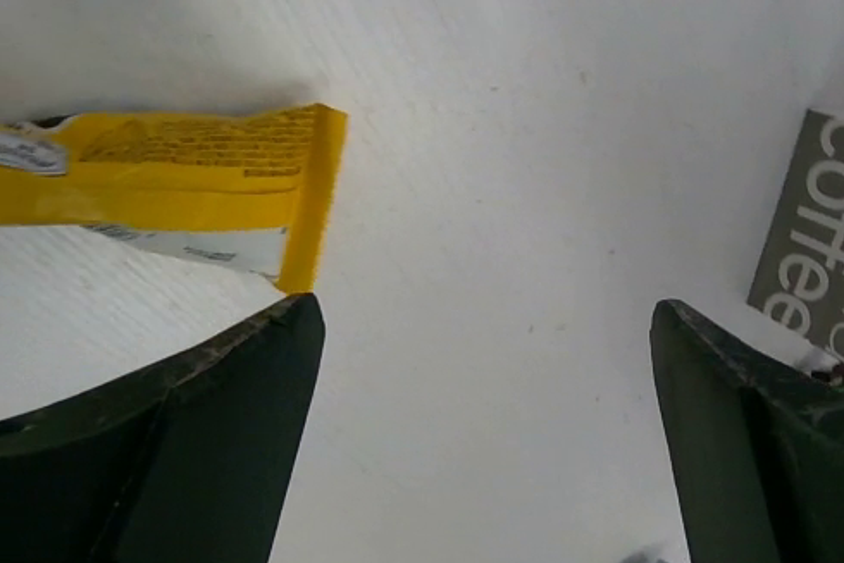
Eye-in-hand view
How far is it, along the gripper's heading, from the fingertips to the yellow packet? ~1.8 inches.
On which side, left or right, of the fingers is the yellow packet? Left.
